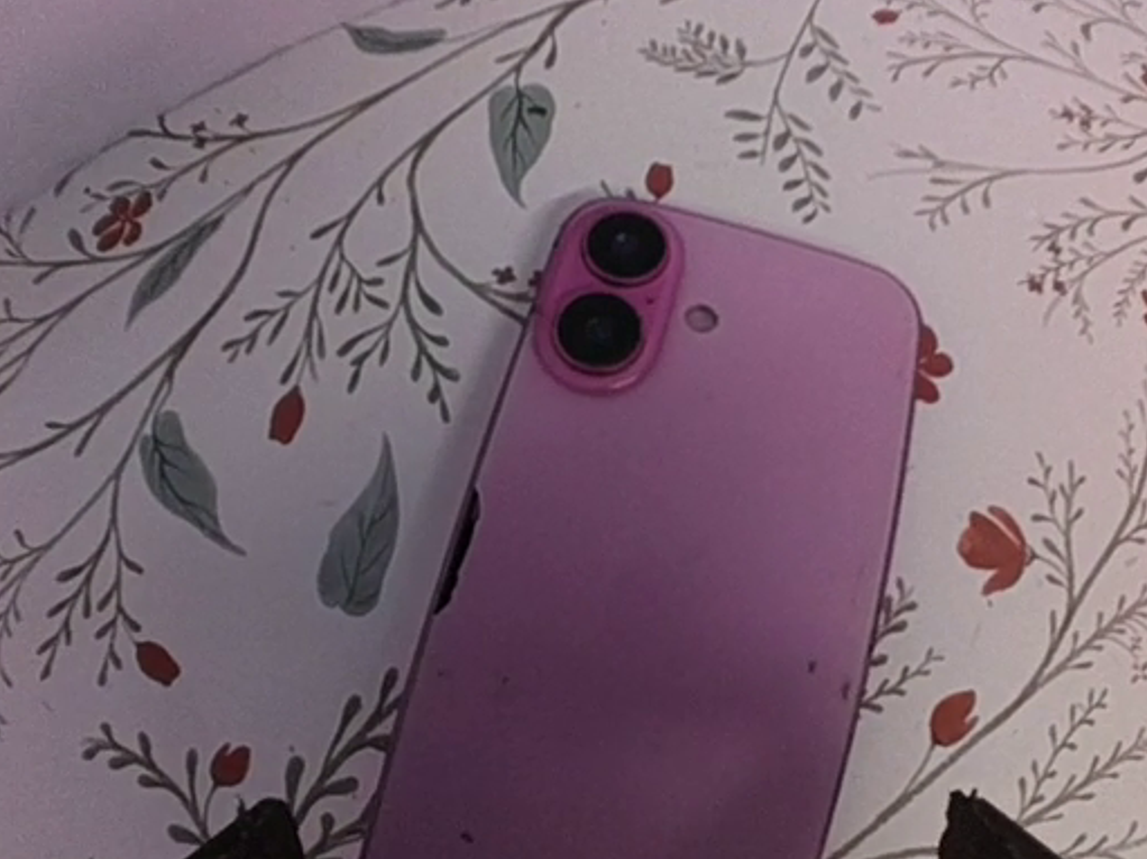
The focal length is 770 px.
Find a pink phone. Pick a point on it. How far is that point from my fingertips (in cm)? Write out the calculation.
Where the fingertips would meet: at (621, 851), depth ~ 9.4 cm
Pink phone: at (613, 777), depth ~ 11.2 cm
Forward = object depth - fingertip depth = 11.2 - 9.4 = 1.8 cm
Right of the fingertips ~ -0.1 cm
Down from the fingertips ~ -0.3 cm
Distance = sqrt(forward**2 + right**2 + down**2) = sqrt(1.8**2 + (-0.1)**2 + (-0.3)**2) = 1.8 cm
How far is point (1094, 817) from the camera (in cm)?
11.7
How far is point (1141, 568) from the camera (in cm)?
13.1
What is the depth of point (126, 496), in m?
0.127
